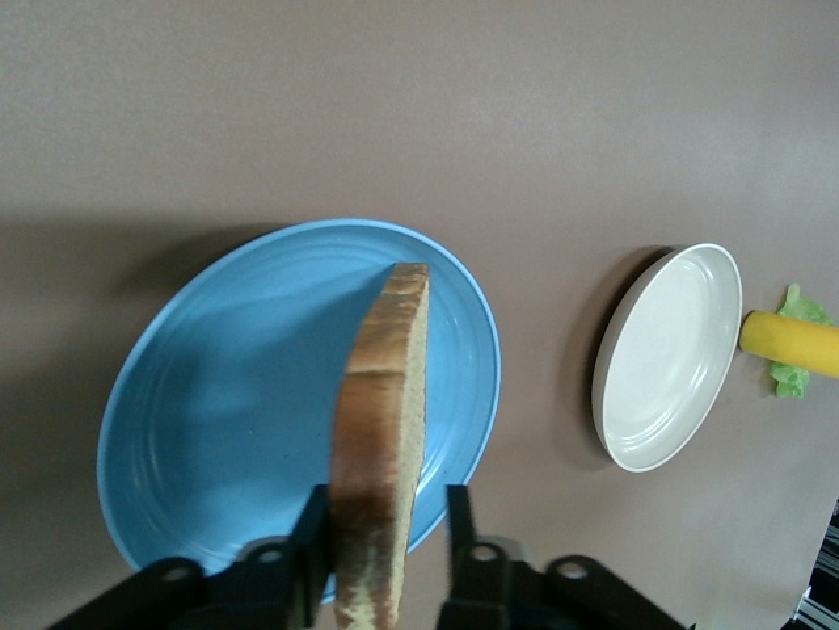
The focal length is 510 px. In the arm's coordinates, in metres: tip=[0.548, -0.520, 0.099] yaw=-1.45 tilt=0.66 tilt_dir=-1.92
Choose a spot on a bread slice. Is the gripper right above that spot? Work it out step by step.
Bread slice: at (383, 394)
Going straight down, the gripper lands at: (277, 387)
Gap right in the image ~ -0.010 m (as if seen from straight overhead; perspective puts the point's pixel right of the landing spot)
Gap up in the image ~ 0.056 m
Image right, in the arm's axes = (cos(yaw), sin(yaw)) = (cos(-1.45), sin(-1.45)) = (0.121, -0.993)
Image up, in the arm's axes = (-sin(yaw), cos(yaw)) = (0.993, 0.121)
Move = gap right * image right + gap up * image up = -0.010 * (0.121, -0.993) + 0.056 * (0.993, 0.121) = (0.054, 0.017) m
Target = tip + move = (0.548, -0.520) + (0.054, 0.017) = (0.602, -0.503) m
Distance to move = sqrt(0.054**2 + 0.017**2) = 0.057 m
Lined up (within 0.02 m)? 0.057 >= 0.02, so no
